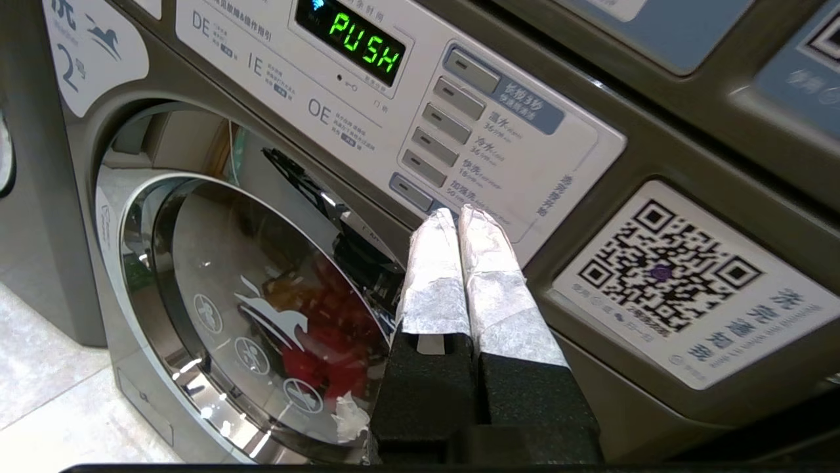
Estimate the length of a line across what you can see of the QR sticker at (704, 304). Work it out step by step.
True size ~ 10.3 cm
Edges: (596, 234), (775, 350)
Apparent size = sqrt((775 - 596)**2 + (350 - 234)**2) = 213 px
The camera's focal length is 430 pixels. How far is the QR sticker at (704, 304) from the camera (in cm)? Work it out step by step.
Distance from the camera = focal length * true size / apparent size = 430 * 10.3 / 213 = 20.8 cm
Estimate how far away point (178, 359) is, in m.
0.60
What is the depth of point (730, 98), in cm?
15.9
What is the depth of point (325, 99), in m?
0.25
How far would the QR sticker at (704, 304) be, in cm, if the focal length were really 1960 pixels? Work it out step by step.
Distance from the camera = focal length * true size / apparent size = 1960 * 10.3 / 213 = 94.8 cm
